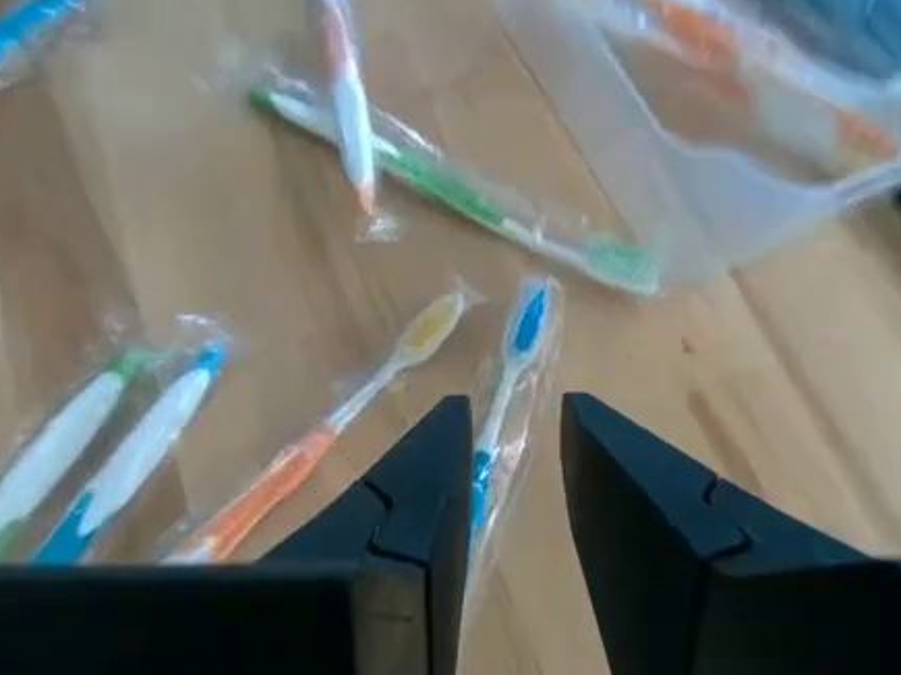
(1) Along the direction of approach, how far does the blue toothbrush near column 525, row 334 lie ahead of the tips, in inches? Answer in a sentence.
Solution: In the pointing direction, the distance still to close between the jaws and the blue toothbrush near column 525, row 334 is 5.0 inches.
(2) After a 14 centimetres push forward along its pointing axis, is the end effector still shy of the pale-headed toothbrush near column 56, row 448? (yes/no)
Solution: no
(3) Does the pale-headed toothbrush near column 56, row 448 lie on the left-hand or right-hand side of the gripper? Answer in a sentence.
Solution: To bring the tool in line with the pale-headed toothbrush near column 56, row 448, nudge it left.
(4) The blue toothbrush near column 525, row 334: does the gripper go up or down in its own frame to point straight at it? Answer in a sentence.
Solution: In the tool frame, the vertical direction toward the blue toothbrush near column 525, row 334 is down.
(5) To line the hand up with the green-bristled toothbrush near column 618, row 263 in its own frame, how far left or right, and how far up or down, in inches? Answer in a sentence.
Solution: In the gripper's own frame, pointing the fingers straight at the green-bristled toothbrush near column 618, row 263 calls for a shift of 1.9 inches to the right and 0.9 inches down.
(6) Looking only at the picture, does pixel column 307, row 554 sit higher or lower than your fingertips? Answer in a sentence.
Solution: In the picture, pixel column 307, row 554 appears lower than the fingertips.
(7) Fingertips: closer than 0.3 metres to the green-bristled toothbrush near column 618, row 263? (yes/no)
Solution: yes
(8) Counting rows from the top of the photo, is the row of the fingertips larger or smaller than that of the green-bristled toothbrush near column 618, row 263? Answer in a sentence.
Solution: The row number is larger for the fingertips.
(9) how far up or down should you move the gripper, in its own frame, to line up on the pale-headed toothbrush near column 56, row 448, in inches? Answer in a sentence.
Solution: For the arm to point straight at the pale-headed toothbrush near column 56, row 448, its up/down shift in gripper coordinates is 2.4 inches down.
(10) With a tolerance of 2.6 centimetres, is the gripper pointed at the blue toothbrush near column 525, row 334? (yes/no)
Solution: no
